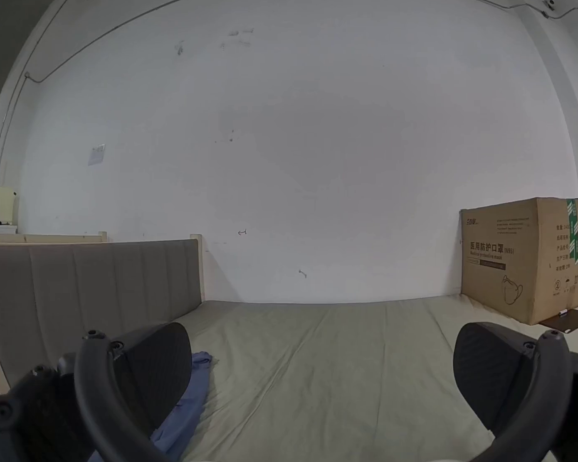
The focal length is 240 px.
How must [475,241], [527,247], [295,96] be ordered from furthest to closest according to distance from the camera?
[295,96]
[475,241]
[527,247]

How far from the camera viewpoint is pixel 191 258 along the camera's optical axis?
1.211m

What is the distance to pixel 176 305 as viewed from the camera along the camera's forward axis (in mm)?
1024

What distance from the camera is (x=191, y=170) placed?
136.6 centimetres

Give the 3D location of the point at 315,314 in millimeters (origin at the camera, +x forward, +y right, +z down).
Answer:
(1066, 118, 393)

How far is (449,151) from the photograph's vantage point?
43.90 inches

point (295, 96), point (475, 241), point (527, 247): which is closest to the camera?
point (527, 247)

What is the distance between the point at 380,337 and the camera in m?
0.747

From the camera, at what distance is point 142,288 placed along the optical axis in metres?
0.811

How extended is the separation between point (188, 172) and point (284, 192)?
0.628 metres

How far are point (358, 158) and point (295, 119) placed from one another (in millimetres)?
428

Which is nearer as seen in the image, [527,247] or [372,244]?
[527,247]

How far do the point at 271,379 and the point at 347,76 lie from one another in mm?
1546

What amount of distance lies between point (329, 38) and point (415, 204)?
124.9cm

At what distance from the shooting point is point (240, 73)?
132.4cm

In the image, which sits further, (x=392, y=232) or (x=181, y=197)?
(x=181, y=197)

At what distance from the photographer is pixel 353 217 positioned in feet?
3.989

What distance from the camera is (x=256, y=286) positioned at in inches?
51.16

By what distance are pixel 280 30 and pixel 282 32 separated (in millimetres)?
27

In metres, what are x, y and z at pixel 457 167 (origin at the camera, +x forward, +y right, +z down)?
(1.108, 0.980, -0.367)

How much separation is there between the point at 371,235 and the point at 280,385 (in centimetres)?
90.4

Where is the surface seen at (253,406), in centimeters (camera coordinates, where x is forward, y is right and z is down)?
(44.0, -9.1, 39.3)
